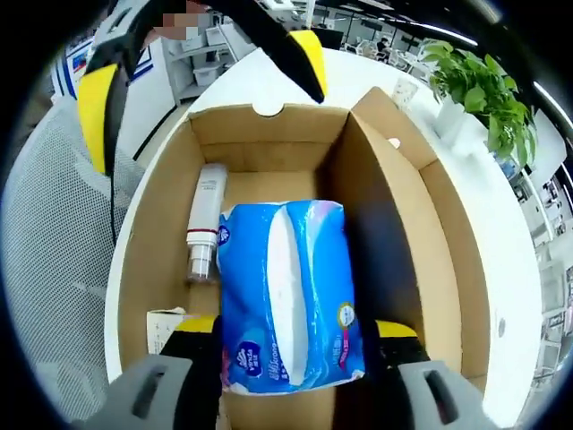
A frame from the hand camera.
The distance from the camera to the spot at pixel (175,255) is 12.9 centimeters.
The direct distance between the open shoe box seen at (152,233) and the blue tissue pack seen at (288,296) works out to 9.8 centimeters.
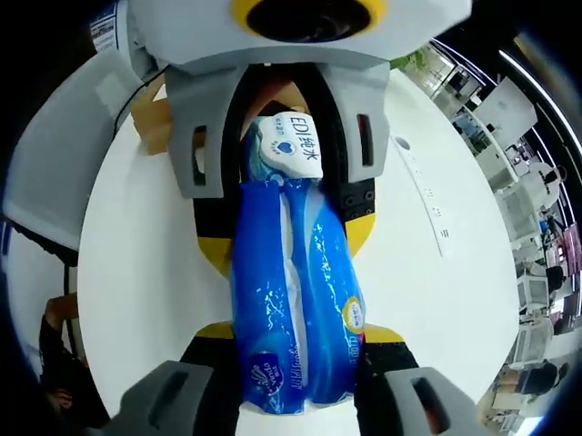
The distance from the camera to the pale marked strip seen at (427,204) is 29.2 centimeters.
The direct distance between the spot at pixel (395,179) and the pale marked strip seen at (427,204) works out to 8.2 centimeters.
